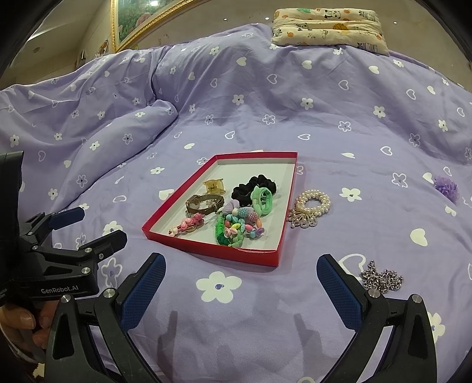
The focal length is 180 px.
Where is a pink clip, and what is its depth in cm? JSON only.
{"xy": [189, 224], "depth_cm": 26.7}
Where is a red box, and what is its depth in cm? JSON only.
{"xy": [203, 243], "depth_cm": 20.5}
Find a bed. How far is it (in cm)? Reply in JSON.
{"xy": [265, 97], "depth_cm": 53.2}
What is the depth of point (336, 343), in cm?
10.1
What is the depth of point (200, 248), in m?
0.213
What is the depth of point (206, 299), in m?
0.151
